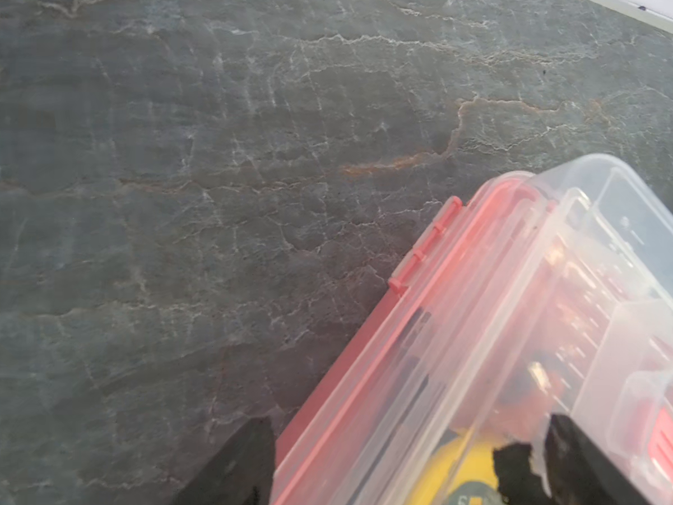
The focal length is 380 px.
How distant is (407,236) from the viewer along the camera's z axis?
23.2cm

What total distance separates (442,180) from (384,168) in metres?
0.042

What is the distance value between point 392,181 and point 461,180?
0.051m

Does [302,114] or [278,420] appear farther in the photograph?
[302,114]

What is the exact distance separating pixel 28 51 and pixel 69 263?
10.0cm

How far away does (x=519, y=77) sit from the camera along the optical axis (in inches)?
10.80

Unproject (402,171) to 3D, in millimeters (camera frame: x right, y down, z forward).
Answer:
(44, -50, 239)

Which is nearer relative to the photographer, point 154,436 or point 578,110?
point 154,436

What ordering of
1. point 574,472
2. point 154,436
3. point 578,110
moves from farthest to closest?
1. point 578,110
2. point 154,436
3. point 574,472

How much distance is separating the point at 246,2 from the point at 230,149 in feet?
0.297

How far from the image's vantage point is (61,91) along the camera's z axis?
205 mm

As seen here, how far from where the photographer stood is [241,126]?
0.221m

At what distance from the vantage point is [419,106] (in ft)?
0.817

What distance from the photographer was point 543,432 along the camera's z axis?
0.223 metres

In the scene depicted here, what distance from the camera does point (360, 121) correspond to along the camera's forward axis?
237mm

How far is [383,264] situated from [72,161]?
162mm

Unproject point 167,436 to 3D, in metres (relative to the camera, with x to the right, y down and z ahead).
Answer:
(-0.074, 0.077, 0.192)

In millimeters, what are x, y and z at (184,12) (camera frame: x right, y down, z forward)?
(-84, -129, 224)

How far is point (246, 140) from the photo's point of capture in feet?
0.722

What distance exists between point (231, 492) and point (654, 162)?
394mm

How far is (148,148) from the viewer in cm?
20.9

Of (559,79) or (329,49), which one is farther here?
(559,79)

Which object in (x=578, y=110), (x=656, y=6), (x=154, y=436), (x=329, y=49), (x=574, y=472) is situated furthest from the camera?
(x=656, y=6)
